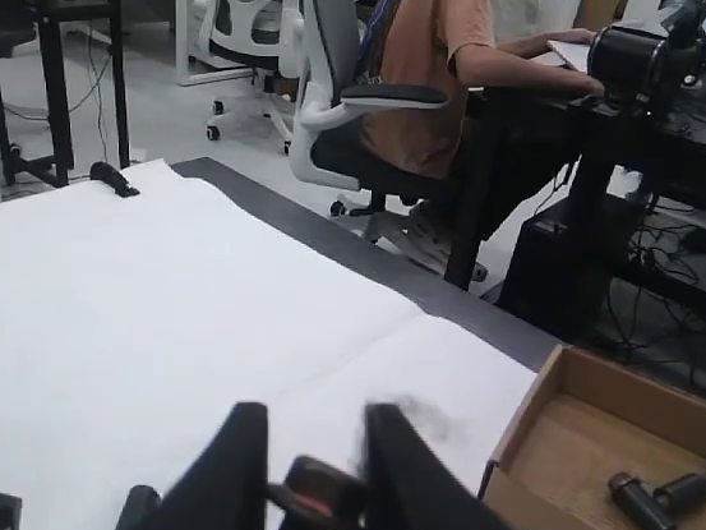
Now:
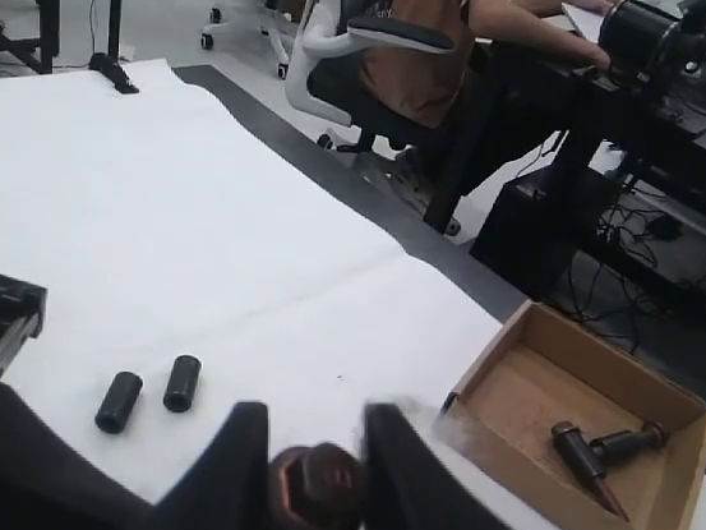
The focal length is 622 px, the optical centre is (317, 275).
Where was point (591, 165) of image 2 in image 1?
[609, 191]
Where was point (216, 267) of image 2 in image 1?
[229, 357]
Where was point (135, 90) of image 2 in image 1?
[136, 192]
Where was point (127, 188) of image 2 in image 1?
[133, 290]
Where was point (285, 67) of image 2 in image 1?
[289, 144]
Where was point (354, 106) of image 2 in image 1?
[360, 170]
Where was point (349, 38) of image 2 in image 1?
[344, 109]
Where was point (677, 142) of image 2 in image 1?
[690, 155]
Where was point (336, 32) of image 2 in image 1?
[331, 105]
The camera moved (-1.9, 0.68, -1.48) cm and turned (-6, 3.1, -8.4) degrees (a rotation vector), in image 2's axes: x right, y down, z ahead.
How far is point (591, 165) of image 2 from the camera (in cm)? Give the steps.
Match in image 1: (609, 191)
Lens distortion: small
Corrected for the turn = (609, 191) rotated by (6, -3.1, 8.4) degrees = (587, 168)
Disparity in x = 587 − 591 = -4 px, too small to triangulate
Depth ≈ 190.4 cm
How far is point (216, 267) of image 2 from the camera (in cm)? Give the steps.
Match in image 1: (229, 357)
Lens distortion: small
Corrected for the turn = (229, 357) rotated by (6, -3.1, 8.4) degrees = (189, 276)
Disparity in x = 189 − 216 = -27 px
Pixels from centre = 189 − 317 = -128 px
Depth = (focal length × move right − pixels from centre × move ahead) / disparity = (622 × (-1.9) − (-128) × (-1.48)) / (-27) = (-1181.8 − 189.44) / (-27) = -1371.24 / (-27) = 50.8 cm
